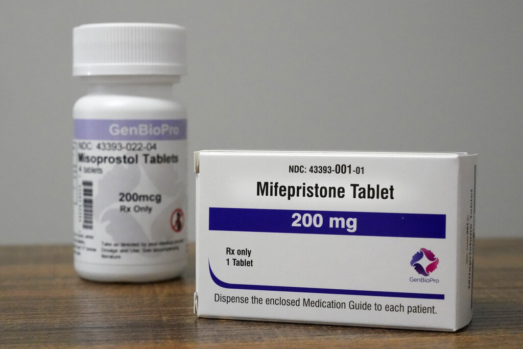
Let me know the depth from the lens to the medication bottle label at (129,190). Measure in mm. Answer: Approximately 342 mm
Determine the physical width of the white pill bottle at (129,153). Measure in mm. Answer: Approximately 38 mm
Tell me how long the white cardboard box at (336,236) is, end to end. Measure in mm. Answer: Approximately 79 mm
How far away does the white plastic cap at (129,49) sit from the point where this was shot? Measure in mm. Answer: Approximately 338 mm
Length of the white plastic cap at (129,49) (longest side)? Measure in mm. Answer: Approximately 38 mm
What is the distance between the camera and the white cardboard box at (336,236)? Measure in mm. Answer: Approximately 287 mm
